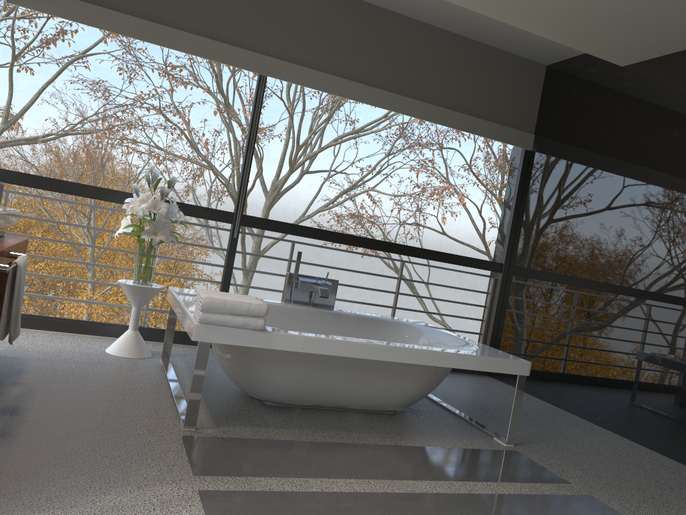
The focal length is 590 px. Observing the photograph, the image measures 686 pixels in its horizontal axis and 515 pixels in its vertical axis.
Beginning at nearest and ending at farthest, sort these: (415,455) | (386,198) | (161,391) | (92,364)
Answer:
(415,455), (161,391), (92,364), (386,198)

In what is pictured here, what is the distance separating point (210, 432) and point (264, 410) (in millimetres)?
530

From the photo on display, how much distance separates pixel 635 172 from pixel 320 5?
2.77 meters

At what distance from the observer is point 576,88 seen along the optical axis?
5200 mm

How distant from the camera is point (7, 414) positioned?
8.45 ft

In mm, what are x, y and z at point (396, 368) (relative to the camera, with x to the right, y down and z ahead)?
(305, 668, 3399)

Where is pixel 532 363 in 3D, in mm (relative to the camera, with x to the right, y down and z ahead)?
(1645, 965, 5146)

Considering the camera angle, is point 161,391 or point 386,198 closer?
point 161,391

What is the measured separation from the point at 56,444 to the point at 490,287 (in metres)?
8.14

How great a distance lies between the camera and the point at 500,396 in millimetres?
4825

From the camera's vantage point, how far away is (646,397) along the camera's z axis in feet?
13.4

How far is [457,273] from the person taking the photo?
7.41 m

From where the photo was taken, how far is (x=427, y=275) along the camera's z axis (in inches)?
283

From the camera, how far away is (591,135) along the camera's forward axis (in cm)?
494

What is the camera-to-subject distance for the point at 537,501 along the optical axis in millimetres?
2667

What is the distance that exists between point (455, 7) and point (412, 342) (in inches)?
105

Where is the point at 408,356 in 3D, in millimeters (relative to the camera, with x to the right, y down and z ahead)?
(348, 558, 3164)

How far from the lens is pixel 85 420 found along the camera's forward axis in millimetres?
2663

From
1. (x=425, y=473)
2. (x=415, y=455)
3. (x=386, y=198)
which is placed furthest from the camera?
(x=386, y=198)

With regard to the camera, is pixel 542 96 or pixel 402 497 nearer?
pixel 402 497

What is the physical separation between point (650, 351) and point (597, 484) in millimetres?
1411

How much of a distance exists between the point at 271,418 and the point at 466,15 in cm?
354

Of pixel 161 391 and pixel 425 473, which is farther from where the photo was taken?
pixel 161 391
